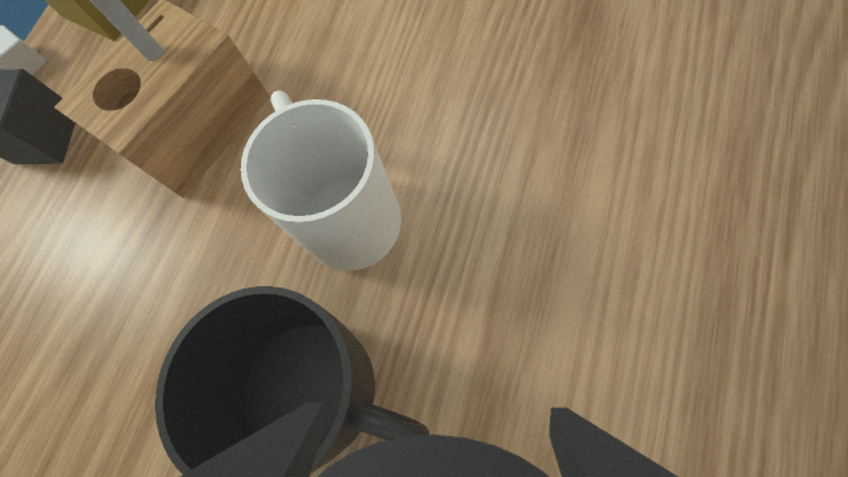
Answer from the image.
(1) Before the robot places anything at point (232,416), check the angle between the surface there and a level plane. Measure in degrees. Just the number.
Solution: 85
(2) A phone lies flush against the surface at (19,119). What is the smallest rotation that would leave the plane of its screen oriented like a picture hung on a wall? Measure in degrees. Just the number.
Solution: 0
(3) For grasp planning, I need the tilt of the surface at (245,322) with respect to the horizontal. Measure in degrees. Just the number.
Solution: 87
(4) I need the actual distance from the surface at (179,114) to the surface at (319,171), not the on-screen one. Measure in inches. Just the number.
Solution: 4
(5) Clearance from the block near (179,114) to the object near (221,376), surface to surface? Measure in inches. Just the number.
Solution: 5
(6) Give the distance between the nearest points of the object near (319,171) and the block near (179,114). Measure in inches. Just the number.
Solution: 2
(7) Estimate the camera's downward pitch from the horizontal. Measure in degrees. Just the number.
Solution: 70
